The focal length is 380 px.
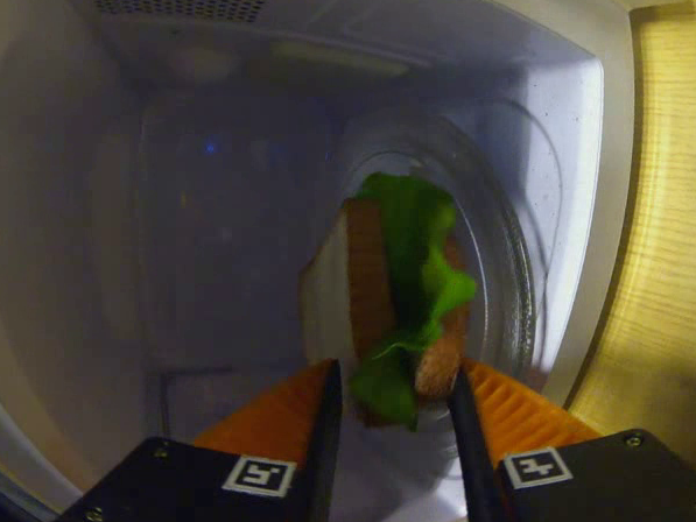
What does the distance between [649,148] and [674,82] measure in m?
0.039

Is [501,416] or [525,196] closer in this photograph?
[501,416]

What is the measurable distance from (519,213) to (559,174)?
2.7cm

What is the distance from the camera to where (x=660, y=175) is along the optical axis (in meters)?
0.117

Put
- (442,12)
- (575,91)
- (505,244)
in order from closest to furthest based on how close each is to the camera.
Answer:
(442,12) < (575,91) < (505,244)

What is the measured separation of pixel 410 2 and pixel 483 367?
13.8 cm

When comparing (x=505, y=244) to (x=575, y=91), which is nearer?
(x=575, y=91)

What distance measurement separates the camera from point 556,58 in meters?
0.098

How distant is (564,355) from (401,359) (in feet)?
0.256

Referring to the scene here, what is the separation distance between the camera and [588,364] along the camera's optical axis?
16.4 cm

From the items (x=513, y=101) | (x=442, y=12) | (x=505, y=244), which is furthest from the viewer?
(x=505, y=244)

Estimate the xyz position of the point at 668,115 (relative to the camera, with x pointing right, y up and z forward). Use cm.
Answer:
(14.0, 6.6, 10.5)

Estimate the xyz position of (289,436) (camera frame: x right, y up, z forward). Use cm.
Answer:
(-1.7, -5.5, 9.1)

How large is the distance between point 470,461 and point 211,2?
158 mm

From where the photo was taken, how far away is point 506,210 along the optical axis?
0.148 metres

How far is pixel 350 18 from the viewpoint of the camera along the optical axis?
9.1 centimetres

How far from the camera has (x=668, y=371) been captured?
0.397ft

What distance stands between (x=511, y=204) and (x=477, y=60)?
0.070 metres

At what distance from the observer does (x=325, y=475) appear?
82 mm

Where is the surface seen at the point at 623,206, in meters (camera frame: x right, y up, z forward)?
(0.111, 0.021, 0.120)

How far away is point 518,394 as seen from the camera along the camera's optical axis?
0.103 metres

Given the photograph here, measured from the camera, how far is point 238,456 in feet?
0.250

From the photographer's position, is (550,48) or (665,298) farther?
(665,298)
